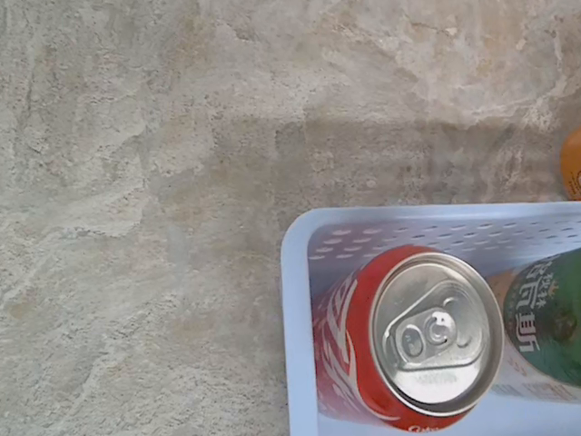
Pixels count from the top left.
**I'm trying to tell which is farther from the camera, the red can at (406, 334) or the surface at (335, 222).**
surface at (335, 222)

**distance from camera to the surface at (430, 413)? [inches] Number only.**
8.3

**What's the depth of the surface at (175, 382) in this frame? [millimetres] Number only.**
306

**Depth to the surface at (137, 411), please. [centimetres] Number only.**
30.0

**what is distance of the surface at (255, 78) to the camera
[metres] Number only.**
0.344

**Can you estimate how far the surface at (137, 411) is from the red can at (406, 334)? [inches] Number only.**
5.6

